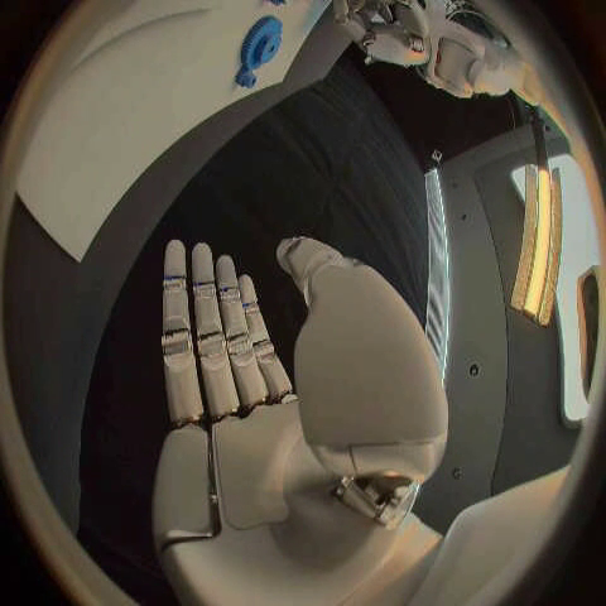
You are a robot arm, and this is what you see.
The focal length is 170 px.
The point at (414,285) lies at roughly 1.37 m from the camera.
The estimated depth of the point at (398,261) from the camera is 1.21 m.
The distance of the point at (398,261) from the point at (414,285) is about 0.36 m.
